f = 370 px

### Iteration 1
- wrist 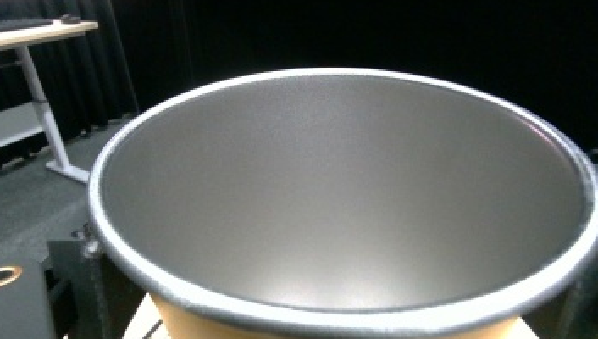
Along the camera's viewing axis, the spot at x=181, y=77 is 5.0 ft out.
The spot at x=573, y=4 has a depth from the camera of 3.1 ft.
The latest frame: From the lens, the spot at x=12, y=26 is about 4.4 ft away.
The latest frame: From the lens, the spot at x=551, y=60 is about 3.3 ft away.

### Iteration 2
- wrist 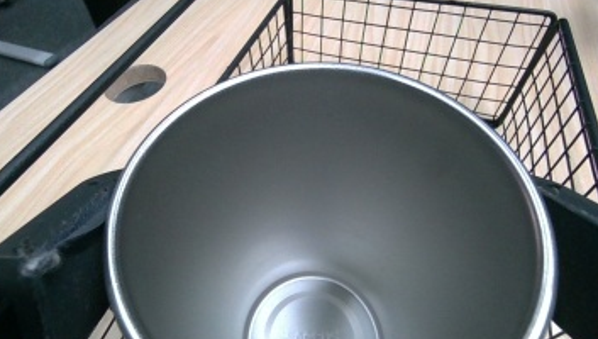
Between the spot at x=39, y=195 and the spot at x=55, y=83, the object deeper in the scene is the spot at x=55, y=83.
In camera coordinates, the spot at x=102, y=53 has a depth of 1.1 ft.
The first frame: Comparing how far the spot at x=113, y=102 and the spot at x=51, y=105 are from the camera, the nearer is the spot at x=51, y=105.
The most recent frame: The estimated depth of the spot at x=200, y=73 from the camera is 1.0 ft.
